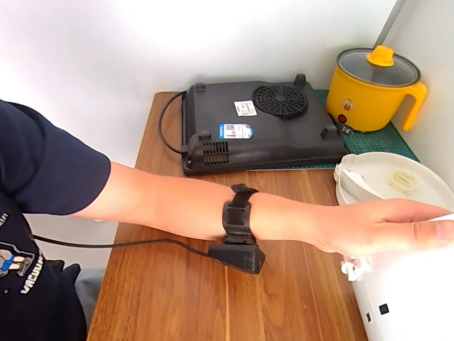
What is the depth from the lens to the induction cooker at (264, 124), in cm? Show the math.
Edge pixels: (181, 149), (341, 136)
Actual span across the line of sight ≈ 36.0 cm
Apparent span = √((341 - 181)² + (149 - 136)²) = 161 px
Focal length ≈ 250 px
Depth = focal length × actual span / apparent span = 250 × 36.0 / 161 = 55.9 cm
